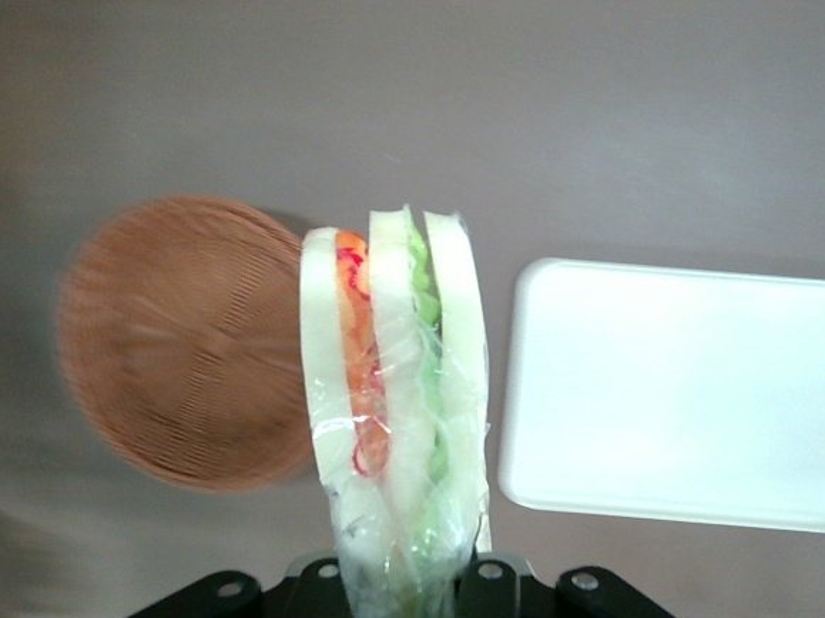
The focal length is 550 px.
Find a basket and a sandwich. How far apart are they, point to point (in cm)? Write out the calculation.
Basket: at (184, 343), depth ≈ 57.7 cm
Sandwich: at (398, 427), depth ≈ 14.6 cm
Gap across the image ≈ 27.2 cm
Depth gap = 57.7 − 14.6 = 43.1 cm
Distance = √(gap across the image² + depth gap²) = √(27.2² + 43.1²) = 51.0 cm
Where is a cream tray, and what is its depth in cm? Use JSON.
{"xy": [704, 392], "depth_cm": 56.9}
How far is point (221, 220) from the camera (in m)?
0.519
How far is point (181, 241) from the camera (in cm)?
55.0
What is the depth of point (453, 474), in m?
0.142
